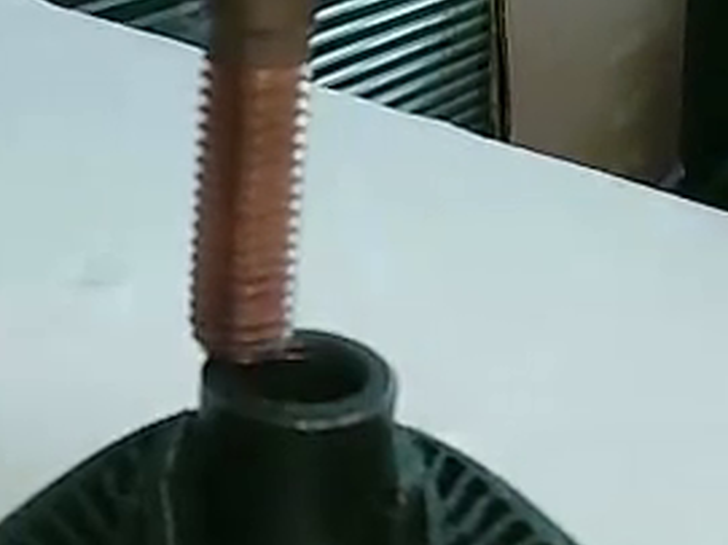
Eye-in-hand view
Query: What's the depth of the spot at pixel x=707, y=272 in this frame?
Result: around 46.1 cm
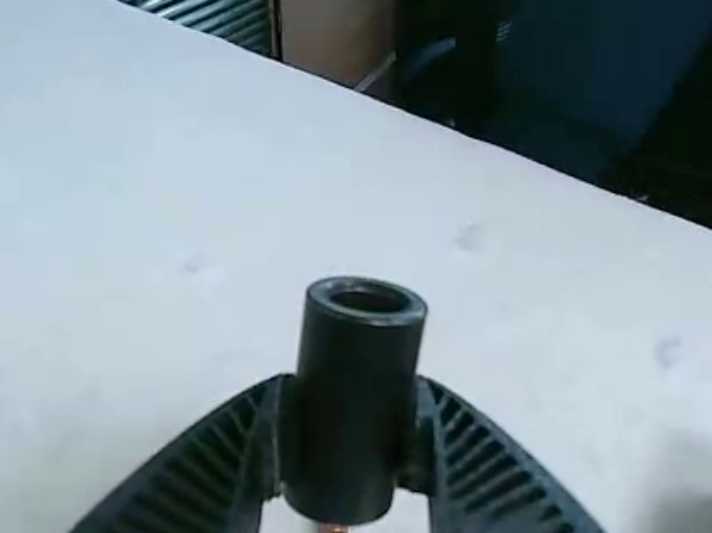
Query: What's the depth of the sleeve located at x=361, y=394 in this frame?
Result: around 11.8 cm
